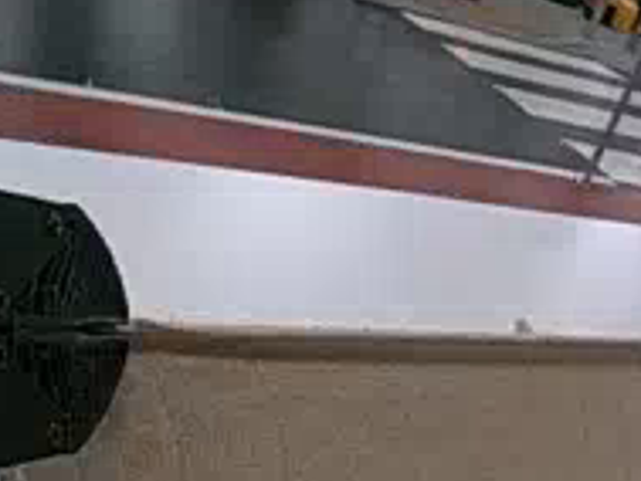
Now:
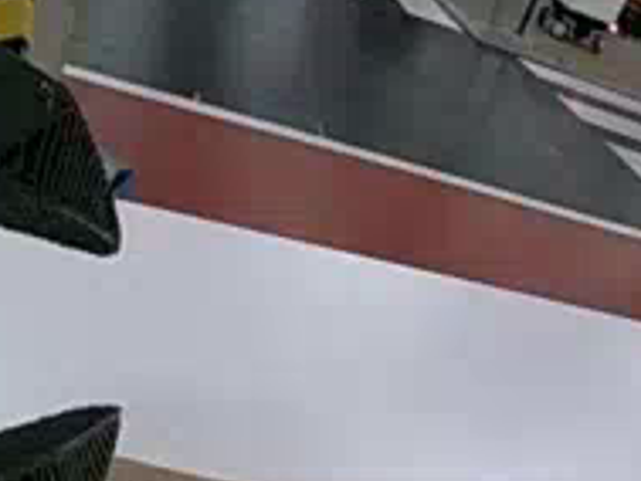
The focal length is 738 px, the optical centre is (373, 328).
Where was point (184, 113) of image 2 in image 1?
[76, 100]
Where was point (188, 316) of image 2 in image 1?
[152, 230]
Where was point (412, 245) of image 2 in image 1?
hidden
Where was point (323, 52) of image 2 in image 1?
[207, 24]
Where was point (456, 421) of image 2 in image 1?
[370, 285]
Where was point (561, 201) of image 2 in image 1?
[457, 145]
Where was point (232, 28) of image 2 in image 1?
[110, 9]
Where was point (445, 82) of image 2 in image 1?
[333, 43]
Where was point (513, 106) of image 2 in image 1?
[401, 59]
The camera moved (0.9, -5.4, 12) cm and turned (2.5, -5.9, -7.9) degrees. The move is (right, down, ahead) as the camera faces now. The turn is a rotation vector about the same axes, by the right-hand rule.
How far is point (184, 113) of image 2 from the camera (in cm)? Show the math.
Match in image 1: (76, 100)
Lens distortion: small
With the camera's turn undone = (76, 100) rotated by (-2.5, 5.9, 7.9) degrees = (194, 110)
Disparity in x = 194 - 184 = 10 px
Pixels from centre = 194 - 373 = -179 px
Depth = (focal length * move right - pixels from centre * move ahead) / disparity = (738 * 0.9 - (-179) * 12) / 10 = (664.2 - (-2148)) / 10 = 2812.2 / 10 = 281.2 cm
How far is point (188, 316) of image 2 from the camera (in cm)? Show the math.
Match in image 1: (152, 230)
Lens distortion: small
With the camera's turn undone = (152, 230) rotated by (-2.5, 5.9, 7.9) degrees = (246, 241)
Disparity in y = 241 - 316 = -75 px
Pixels from centre = 241 - 328 = -87 px
Depth = (focal length * move down - pixels from centre * move ahead) / disparity = (738 * (-5.4) - (-87) * 12) / (-75) = (-3985.2 - (-1044)) / (-75) = -2941.2 / (-75) = 39.2 cm
